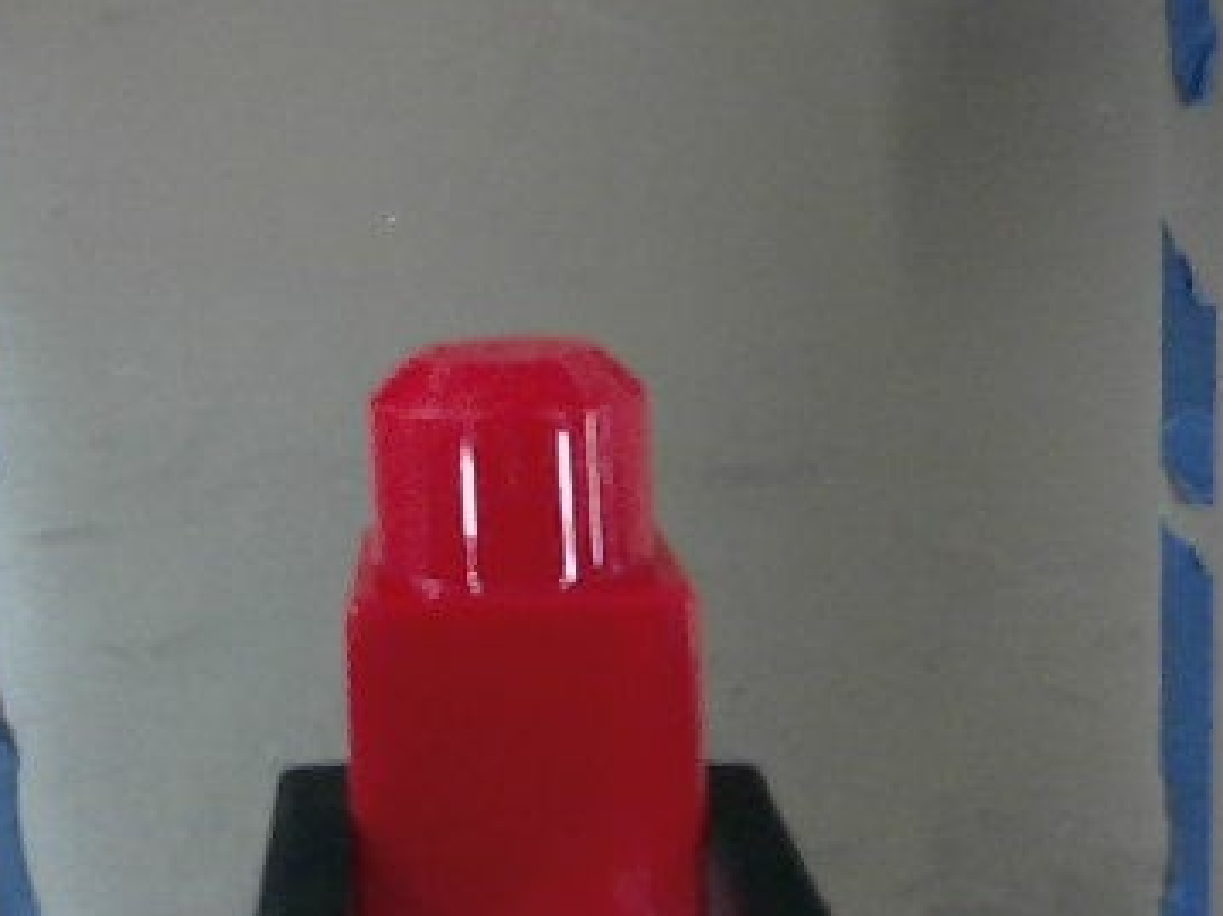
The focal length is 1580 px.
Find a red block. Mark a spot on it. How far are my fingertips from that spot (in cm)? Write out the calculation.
Where the fingertips would meet: at (518, 863), depth ≈ 16.0 cm
Red block: at (526, 754), depth ≈ 13.9 cm
Ahead = object depth - fingertip depth = 13.9 - 16.0 = -2.1 cm
Right of the fingertips ≈ -0.1 cm
Down from the fingertips ≈ -1.7 cm
Distance = sqrt(ahead^2 + right^2 + down^2) = sqrt((-2.1)^2 + (-0.1)^2 + (-1.7)^2) = 2.7 cm
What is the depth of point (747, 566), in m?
0.31
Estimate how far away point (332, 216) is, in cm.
30.7
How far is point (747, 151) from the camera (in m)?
0.30
